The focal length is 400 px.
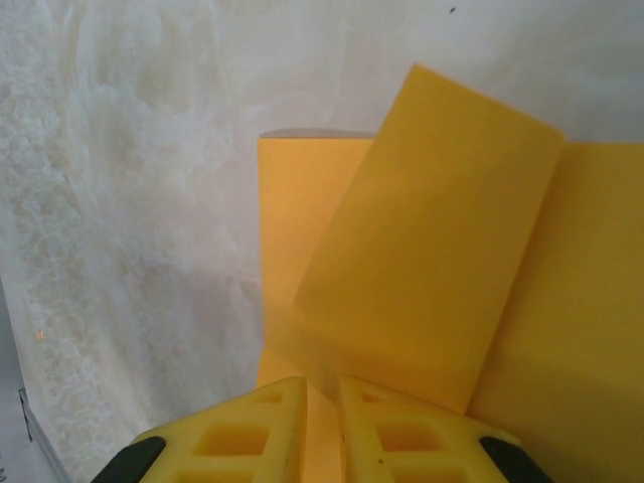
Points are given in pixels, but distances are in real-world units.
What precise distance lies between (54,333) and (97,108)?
0.213 meters

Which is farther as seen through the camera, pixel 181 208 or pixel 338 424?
pixel 181 208

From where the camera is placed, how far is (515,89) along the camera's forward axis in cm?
5.7

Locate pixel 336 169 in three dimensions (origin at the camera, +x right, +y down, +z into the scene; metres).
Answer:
(0.003, -0.015, 0.080)

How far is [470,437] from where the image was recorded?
6.3 cm

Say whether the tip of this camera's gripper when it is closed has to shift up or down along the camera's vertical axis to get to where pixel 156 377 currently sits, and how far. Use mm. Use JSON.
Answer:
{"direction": "down", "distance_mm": 23}

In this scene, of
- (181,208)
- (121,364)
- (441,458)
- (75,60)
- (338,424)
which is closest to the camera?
(441,458)

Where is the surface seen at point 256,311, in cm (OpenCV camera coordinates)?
(-1.9, 1.8, 11.1)

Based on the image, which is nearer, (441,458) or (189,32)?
(441,458)

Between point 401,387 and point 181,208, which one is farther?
point 181,208

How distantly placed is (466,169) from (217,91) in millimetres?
71

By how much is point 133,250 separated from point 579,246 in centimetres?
15.6

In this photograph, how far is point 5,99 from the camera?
0.845ft

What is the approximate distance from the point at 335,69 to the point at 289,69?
13 mm

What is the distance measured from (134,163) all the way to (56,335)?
0.721ft

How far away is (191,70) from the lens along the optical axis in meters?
0.110

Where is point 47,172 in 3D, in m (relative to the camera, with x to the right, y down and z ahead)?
(-0.157, -0.042, 0.224)

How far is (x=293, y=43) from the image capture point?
8.3 cm

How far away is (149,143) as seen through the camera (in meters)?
0.135

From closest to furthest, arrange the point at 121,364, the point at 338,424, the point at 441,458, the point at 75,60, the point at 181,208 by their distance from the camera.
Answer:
the point at 441,458, the point at 338,424, the point at 181,208, the point at 75,60, the point at 121,364

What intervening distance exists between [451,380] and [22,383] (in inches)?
24.40

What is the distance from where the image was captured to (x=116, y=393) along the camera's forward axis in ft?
0.718

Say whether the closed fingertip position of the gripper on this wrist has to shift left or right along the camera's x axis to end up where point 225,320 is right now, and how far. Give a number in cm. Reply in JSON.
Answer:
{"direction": "left", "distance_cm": 3.1}

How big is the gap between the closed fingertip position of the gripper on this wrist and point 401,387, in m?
0.023

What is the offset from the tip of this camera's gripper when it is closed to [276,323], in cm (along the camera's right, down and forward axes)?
(-1.2, -1.5, 0.9)

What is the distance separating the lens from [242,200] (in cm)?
10.6

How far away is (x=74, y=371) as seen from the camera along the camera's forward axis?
10.86 inches
